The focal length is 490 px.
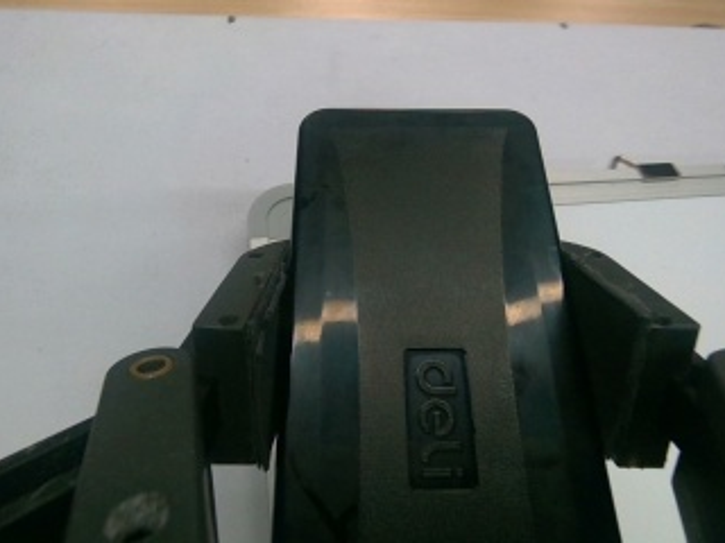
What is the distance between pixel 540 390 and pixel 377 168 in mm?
51

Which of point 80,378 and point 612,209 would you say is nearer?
point 80,378

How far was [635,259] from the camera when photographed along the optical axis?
190 mm

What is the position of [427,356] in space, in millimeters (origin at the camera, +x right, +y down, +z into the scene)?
(11, 14, 80)

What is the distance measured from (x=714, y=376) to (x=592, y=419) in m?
0.020

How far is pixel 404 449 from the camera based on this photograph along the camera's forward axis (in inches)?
2.86

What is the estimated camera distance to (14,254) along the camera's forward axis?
6.76 inches

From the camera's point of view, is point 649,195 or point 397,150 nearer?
point 397,150

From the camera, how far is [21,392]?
0.481 ft

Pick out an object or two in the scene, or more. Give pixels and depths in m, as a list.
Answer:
- black whiteboard eraser (420, 281): 0.086 m

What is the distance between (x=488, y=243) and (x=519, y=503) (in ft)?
0.143

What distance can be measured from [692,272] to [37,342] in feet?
0.774

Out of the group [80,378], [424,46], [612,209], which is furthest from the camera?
[424,46]

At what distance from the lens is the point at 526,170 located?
99 mm

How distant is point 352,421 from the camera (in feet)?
0.245

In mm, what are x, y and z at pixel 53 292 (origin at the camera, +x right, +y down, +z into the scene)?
(-104, 7, 165)

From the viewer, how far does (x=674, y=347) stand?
0.068m

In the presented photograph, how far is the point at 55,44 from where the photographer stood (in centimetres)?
23.7
